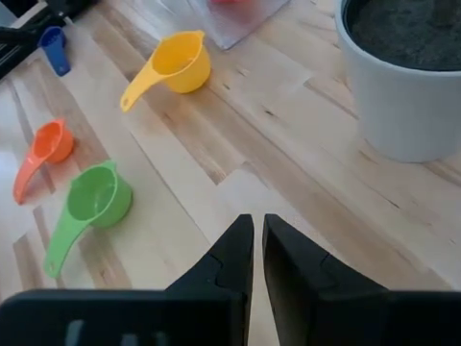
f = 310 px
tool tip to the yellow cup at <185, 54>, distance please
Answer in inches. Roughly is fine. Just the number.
15

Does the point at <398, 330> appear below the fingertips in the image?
yes

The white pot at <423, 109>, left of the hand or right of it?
right

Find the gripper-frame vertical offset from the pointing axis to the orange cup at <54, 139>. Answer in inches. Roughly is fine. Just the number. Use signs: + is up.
-2

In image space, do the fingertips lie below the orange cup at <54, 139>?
yes

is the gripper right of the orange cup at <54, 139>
yes

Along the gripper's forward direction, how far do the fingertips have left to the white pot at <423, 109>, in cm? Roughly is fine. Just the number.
11

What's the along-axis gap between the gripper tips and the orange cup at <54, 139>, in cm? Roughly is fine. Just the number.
34

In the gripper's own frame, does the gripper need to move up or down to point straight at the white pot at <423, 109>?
up

